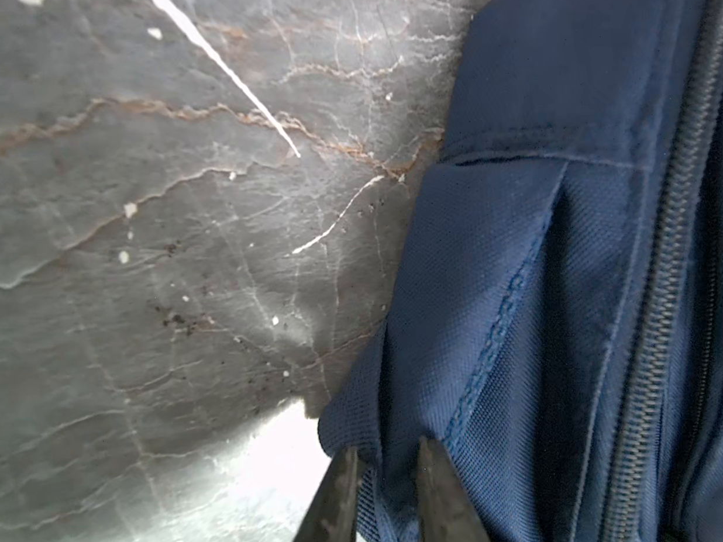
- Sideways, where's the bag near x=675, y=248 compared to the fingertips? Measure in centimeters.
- Right 6.5 cm.
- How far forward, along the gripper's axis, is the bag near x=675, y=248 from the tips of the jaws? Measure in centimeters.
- 1.6 cm.
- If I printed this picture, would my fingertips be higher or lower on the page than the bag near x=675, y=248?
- Lower.
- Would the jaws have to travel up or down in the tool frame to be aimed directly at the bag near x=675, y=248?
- Up.
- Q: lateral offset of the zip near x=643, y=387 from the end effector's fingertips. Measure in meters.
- Right 0.062 m.
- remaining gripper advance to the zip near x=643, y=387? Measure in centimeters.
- 0.7 cm.
